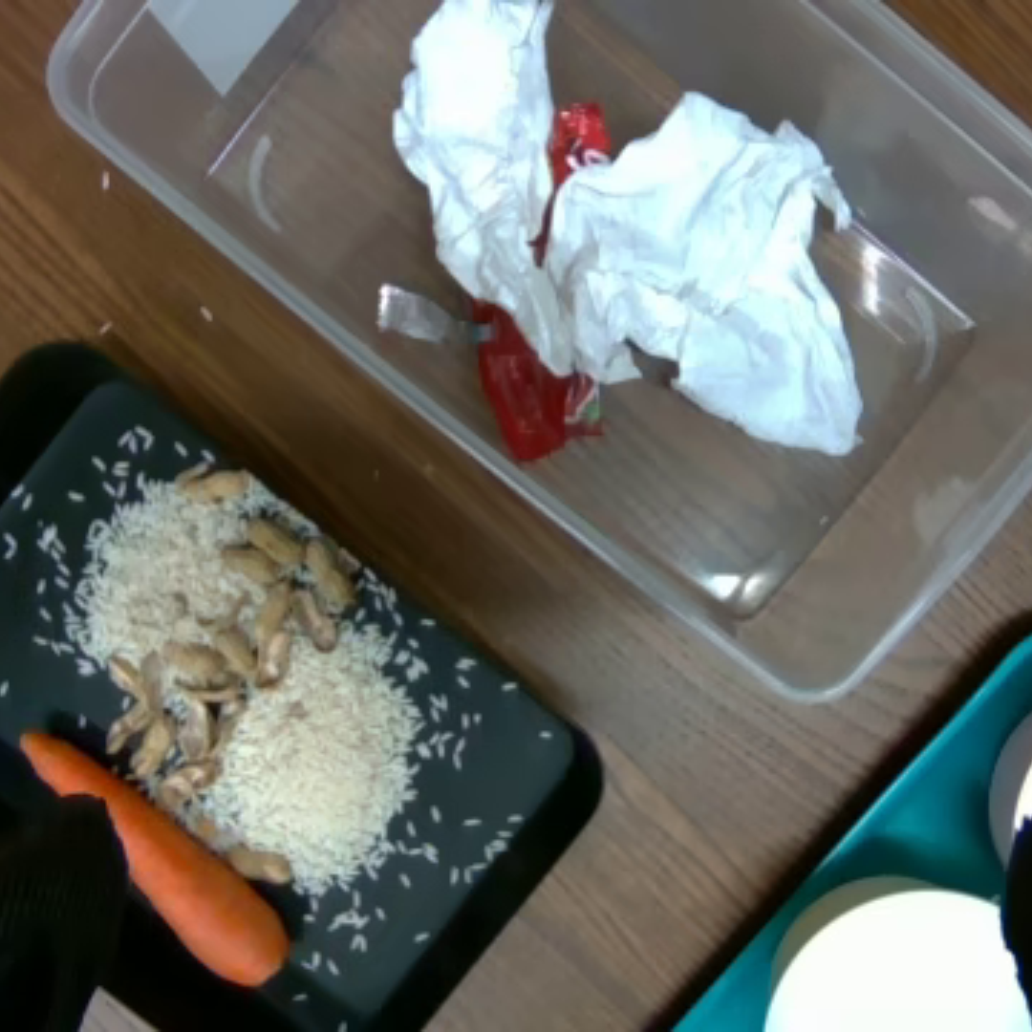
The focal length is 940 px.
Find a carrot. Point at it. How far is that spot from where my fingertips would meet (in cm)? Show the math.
Where the fingertips would meet: at (559, 847), depth: about 9.5 cm
Carrot: at (216, 915), depth: about 35.7 cm
Forward = object depth - fingertip depth = 35.7 - 9.5 = 26.2 cm
Right of the fingertips: about -13.5 cm
Down from the fingertips: about 12.0 cm
Distance = sqrt(forward^2 + right^2 + down^2) = sqrt(26.2^2 + (-13.5)^2 + 12.0^2) = 31.8 cm
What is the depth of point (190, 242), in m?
0.378
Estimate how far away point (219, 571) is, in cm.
37.0
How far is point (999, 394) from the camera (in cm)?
38.3
